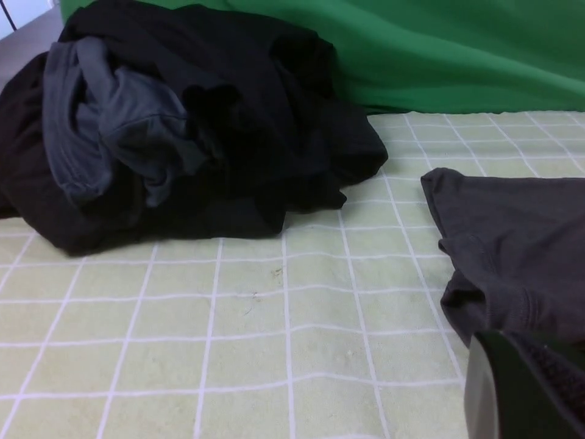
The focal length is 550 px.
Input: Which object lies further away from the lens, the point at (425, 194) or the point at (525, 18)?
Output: The point at (525, 18).
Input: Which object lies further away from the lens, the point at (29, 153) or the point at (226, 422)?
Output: The point at (29, 153).
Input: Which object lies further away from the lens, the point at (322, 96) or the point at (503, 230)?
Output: The point at (322, 96).
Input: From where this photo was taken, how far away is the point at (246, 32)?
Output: 44.8 centimeters.
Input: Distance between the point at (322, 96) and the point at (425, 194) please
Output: 16.7 centimeters.
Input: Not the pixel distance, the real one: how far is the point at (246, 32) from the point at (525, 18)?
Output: 33.0 centimeters.
